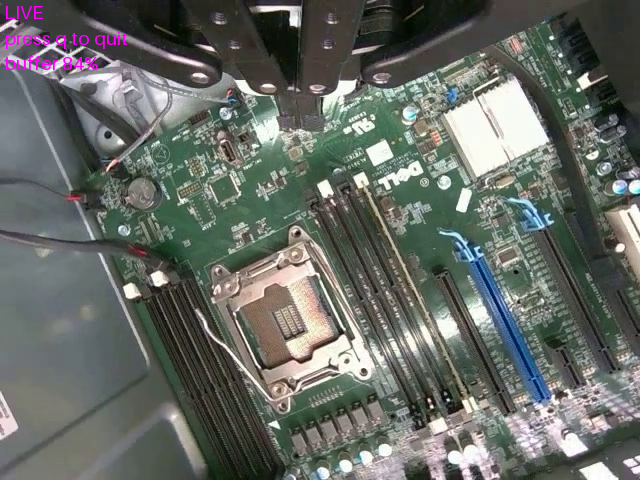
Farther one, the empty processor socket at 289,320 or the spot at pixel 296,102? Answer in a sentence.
The empty processor socket at 289,320 is further away.
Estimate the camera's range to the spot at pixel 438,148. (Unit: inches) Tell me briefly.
9.1 in.
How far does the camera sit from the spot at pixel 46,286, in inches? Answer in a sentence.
The spot at pixel 46,286 sits about 8.1 in away.
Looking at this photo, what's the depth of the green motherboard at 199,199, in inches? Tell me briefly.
Roughly 9.9 in from the viewpoint.
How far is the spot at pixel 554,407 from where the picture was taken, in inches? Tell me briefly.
9.0 in.
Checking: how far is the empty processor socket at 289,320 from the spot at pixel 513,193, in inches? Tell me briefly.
About 6.0 in apart.
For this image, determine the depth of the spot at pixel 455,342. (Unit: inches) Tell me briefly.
About 9.2 in.
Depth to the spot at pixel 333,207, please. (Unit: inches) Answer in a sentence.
I'd say 9.3 in.
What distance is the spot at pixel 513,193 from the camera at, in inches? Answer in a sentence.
It's roughly 9.0 in from the lens.
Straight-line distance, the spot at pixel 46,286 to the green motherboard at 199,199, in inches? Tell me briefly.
Close to 3.8 in.
